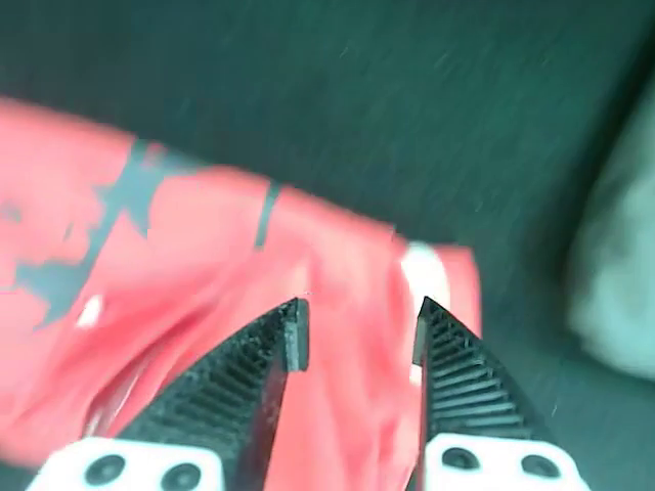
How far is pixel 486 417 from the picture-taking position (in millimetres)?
87

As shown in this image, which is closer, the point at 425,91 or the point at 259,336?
the point at 259,336

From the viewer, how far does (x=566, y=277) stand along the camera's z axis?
0.184 meters

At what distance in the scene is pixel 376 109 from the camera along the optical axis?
17.6 centimetres

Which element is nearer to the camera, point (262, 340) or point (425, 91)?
point (262, 340)

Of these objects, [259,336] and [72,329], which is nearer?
[259,336]

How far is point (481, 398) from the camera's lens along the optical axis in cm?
9.2

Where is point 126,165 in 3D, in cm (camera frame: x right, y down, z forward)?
(-7.2, -2.7, 17.1)

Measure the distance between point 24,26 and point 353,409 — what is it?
0.621ft

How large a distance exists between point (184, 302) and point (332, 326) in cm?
5.7

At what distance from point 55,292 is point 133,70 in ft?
0.293

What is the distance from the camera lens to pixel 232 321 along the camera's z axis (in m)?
0.176

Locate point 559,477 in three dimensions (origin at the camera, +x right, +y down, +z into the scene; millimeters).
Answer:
(38, 38, 74)

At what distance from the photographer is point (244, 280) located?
17.6cm

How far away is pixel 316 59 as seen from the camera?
173 mm

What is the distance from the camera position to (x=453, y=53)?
0.566 feet

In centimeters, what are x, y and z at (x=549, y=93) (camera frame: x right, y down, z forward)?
(8.5, -5.5, 17.5)

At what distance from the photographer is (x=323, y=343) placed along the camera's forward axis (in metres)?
0.178

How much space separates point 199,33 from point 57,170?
7.2 cm

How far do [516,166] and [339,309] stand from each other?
0.088 metres
